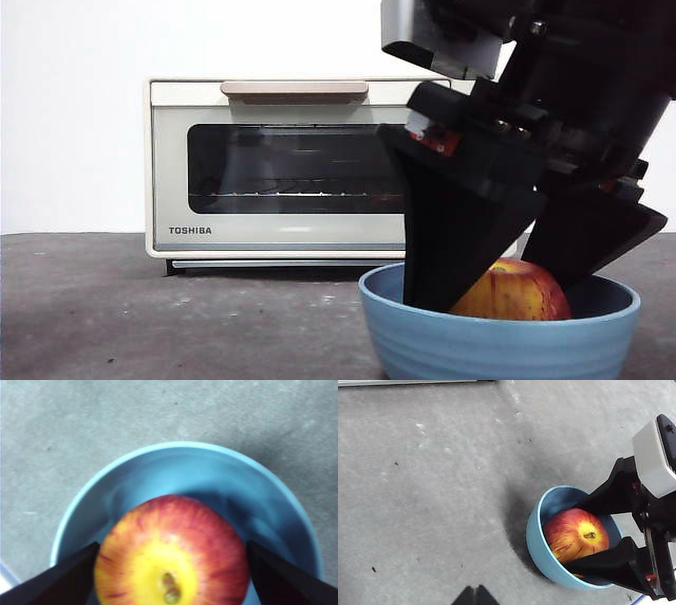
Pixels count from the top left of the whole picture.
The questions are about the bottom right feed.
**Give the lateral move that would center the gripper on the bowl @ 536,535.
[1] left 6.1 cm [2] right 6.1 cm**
[2]

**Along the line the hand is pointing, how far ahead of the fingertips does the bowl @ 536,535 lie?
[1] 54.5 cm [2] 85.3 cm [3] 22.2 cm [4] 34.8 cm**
[3]

